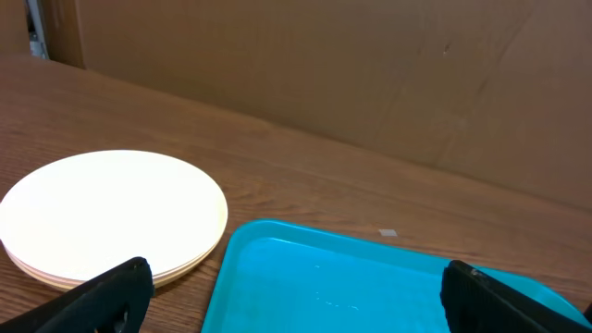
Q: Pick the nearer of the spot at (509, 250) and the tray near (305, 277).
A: The tray near (305, 277)
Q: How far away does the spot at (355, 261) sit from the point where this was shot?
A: 34.0 centimeters
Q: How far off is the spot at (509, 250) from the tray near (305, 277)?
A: 34.3 centimeters
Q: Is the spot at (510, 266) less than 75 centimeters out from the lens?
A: Yep
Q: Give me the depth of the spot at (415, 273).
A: 34.9 centimeters
